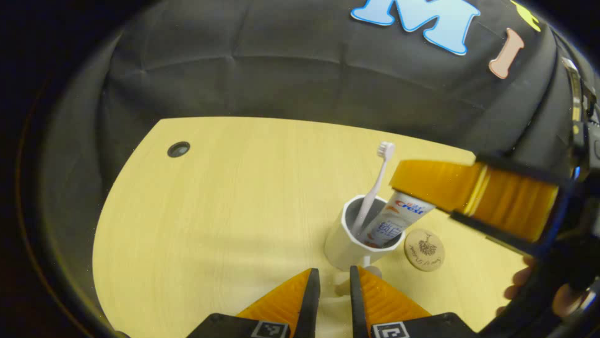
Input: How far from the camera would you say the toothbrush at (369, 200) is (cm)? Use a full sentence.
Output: Looking through the camera, the toothbrush at (369, 200) is about 20.7 centimeters away.
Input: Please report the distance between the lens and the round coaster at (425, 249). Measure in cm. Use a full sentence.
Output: The camera sees the round coaster at (425, 249) at a depth of 28.9 centimeters.
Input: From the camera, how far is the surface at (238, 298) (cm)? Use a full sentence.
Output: The distance from the camera to the surface at (238, 298) is 21.0 centimeters.
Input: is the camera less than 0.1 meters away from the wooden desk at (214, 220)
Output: No.
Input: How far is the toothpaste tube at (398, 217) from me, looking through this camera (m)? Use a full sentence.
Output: The toothpaste tube at (398, 217) appears at a camera distance of 0.168 meters.
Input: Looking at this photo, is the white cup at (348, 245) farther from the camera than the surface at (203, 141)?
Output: No.
